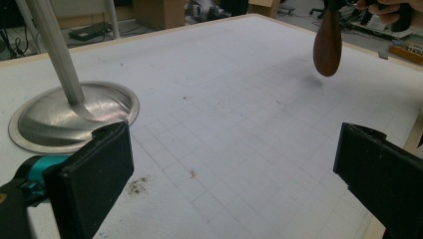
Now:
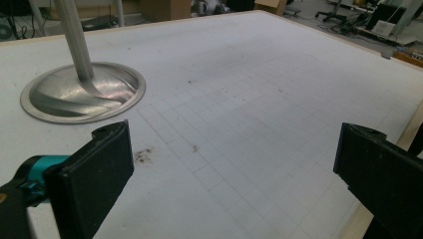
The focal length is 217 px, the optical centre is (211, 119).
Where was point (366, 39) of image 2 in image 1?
[362, 34]
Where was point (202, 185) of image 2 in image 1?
[201, 216]
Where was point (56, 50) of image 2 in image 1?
[46, 70]
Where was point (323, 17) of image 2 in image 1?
[318, 14]
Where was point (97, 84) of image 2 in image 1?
[89, 106]
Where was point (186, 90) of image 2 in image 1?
[181, 107]
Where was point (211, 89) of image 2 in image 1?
[206, 104]
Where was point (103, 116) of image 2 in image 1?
hidden
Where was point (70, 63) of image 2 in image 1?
[60, 84]
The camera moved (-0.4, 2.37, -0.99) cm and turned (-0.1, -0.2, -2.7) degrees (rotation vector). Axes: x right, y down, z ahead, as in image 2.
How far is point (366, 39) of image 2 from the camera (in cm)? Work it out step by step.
Same point in image 1: (362, 34)
Lens distortion: small
With the camera's turn undone = (362, 34) rotated by (0.1, 0.2, 2.7) degrees = (367, 41)
Disparity in y = 41 - 39 = 2 px, too small to triangulate
Estimated depth ~ 284.8 cm
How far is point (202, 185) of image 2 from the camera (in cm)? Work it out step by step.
Same point in image 1: (201, 216)
Lens distortion: small
With the camera's turn undone = (201, 216) rotated by (0.1, 0.2, 2.7) degrees = (197, 215)
Disparity in y = 215 - 185 = 30 px
Pixels from centre = 215 - 119 = 96 px
Depth = (focal length * move down - pixels from centre * move ahead) / disparity = (217 * 2.37 - 96 * (-0.99)) / 30 = (514.29 - (-95.04)) / 30 = 609.33 / 30 = 20.3 cm
